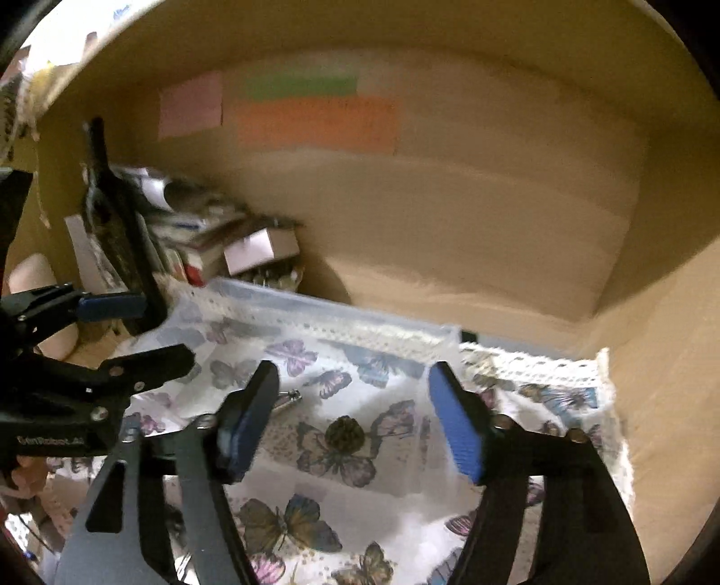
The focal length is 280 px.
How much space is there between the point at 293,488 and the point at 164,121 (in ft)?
1.725

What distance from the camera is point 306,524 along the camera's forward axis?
15.3 centimetres

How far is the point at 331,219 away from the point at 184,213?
0.191 metres

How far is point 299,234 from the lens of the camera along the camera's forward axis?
36.4cm

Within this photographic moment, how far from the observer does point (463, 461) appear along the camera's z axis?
0.229 ft

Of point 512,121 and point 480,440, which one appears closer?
point 480,440

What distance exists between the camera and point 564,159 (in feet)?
0.680

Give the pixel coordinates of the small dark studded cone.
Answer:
[345, 433]

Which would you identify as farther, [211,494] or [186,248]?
[186,248]

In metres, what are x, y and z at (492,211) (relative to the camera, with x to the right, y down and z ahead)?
(0.157, -0.098, 0.274)

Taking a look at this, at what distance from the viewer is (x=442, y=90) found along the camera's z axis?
0.216m

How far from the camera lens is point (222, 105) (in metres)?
0.280

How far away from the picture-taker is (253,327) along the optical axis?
31.8cm

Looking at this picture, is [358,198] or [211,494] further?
[358,198]

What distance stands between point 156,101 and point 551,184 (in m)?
0.589

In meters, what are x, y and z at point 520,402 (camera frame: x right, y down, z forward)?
(0.182, 0.112, 0.245)

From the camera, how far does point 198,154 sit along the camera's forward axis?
33.0 cm

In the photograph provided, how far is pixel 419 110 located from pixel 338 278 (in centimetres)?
24.2
